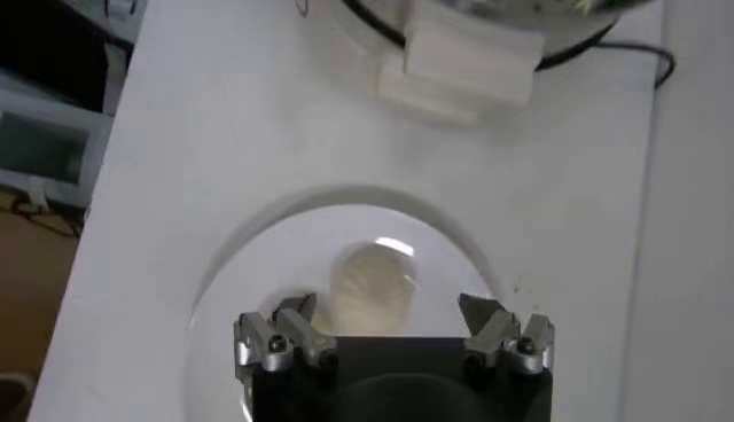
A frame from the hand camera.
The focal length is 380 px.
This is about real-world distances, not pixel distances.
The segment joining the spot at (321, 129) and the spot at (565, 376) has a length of 0.38 m.
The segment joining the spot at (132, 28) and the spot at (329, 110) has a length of 0.75 m.
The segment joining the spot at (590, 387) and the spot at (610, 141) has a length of 0.29 m.
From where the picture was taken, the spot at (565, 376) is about 0.42 m away.
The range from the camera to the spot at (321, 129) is 0.39 m.
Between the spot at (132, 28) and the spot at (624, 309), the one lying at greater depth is the spot at (132, 28).
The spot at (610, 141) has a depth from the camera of 0.45 m.
